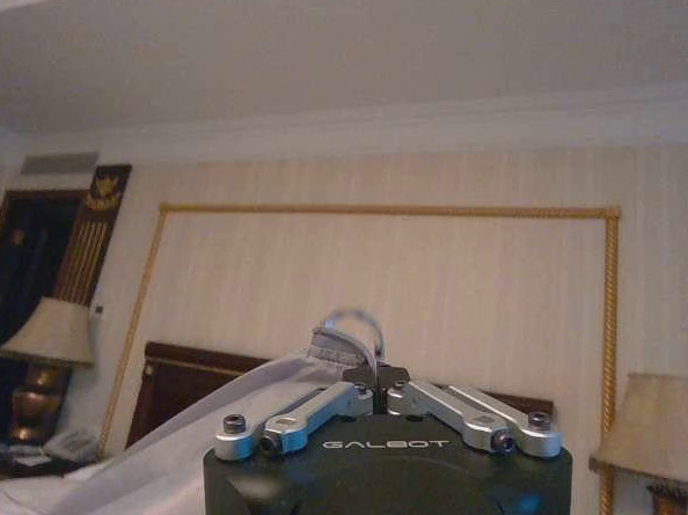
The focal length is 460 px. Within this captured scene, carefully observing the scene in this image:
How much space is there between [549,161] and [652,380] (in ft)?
3.396

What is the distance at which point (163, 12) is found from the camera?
1.939 metres

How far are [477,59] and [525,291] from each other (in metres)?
0.994

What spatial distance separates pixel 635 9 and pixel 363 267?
1421 millimetres

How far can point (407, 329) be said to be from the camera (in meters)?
2.012

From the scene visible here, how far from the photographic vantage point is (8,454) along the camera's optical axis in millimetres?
2037

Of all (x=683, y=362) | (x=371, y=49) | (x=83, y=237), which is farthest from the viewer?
(x=83, y=237)

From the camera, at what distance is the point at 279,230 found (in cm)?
240.2

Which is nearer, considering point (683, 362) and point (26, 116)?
point (683, 362)

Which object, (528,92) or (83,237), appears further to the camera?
(83,237)

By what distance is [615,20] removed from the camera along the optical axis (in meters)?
1.645

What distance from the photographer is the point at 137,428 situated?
224.4 centimetres

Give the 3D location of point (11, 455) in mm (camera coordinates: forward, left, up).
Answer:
(2022, 1498, -892)

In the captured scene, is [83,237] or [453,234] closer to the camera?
[453,234]

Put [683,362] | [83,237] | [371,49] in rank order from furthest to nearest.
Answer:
[83,237], [371,49], [683,362]

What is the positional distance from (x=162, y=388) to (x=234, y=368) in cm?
42.6

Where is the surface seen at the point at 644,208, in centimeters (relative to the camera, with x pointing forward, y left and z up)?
(183.0, -121.6, 19.7)

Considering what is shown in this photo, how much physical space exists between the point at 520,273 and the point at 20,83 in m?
2.941

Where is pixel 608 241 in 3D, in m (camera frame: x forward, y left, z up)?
(1.837, -1.075, 0.066)

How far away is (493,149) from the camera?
2.138 m

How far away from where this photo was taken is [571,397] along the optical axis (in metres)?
1.710

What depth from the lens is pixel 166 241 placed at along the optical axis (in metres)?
2.655

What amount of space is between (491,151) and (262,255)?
124.3 centimetres
